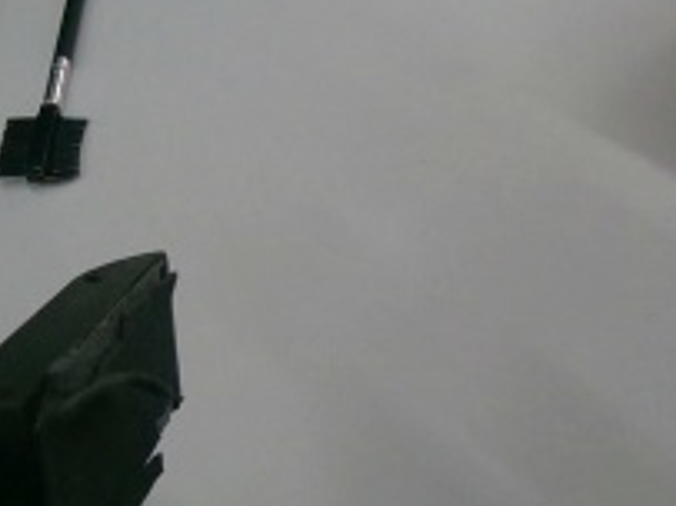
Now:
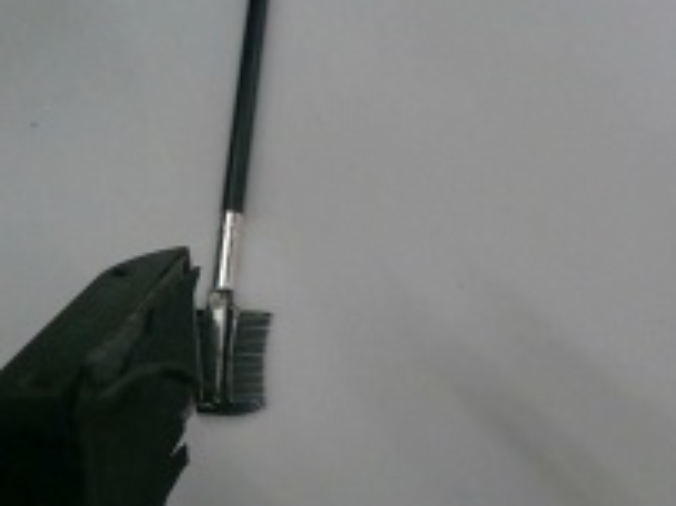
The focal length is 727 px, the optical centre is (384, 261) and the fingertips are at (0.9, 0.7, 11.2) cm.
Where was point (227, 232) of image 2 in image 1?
[60, 70]
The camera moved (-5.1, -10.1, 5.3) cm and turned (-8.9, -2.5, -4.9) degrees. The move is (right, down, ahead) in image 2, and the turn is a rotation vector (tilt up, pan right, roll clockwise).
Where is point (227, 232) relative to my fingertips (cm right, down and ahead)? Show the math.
In image 1: (60, 70)
Lens distortion: small
With the camera's turn undone = (60, 70) rotated by (8.9, 2.5, 4.9) degrees = (103, -79)
Shift in y = -79 - 232 = -311 px
Pixels from centre = -79 - 261 = -340 px
Depth = (focal length * move down - pixels from centre * move ahead) / shift = (727 * (-10.1) - (-340) * 5.3) / (-311) = (-7342.7 - (-1802)) / (-311) = -5540.7 / (-311) = 17.8 cm
Right of the camera = (x - centre x) * depth / focal length = (227 - 384) * 17.8 / 727 = -3.8 cm
Down from the camera = (y - centre y) * depth / focal length = (232 - 261) * 17.8 / 727 = -0.7 cm
From the fingertips = (right, down, depth) - fingertips = (-3.8, -0.7, 17.8) - (0.9, 0.7, 11.2) = (-4.7, -1.4, 6.6) cm
Between the fingers? no
